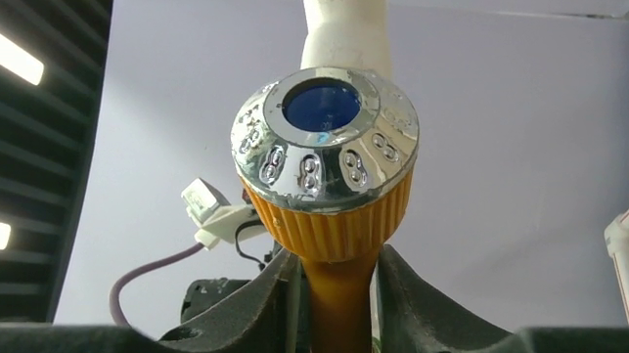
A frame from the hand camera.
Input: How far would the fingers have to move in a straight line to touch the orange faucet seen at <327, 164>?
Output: approx 0.073 m
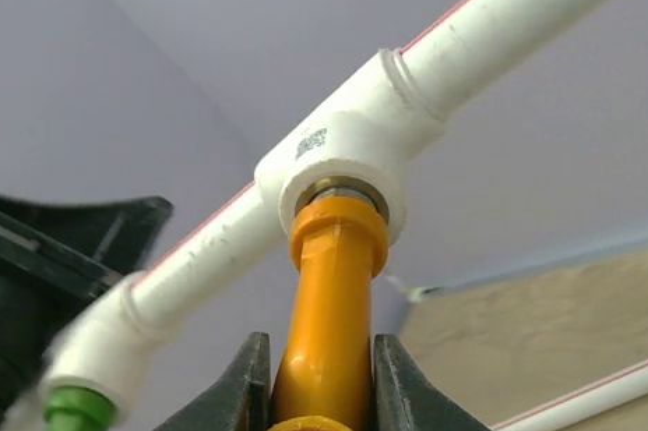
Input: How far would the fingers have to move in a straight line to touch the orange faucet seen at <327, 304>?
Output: approx 0.019 m
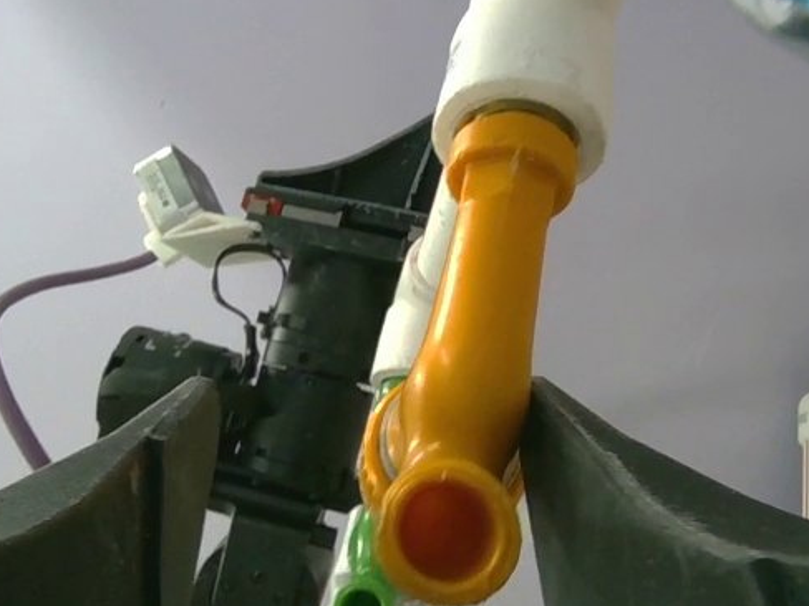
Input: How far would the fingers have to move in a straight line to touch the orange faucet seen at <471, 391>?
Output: approx 0.034 m
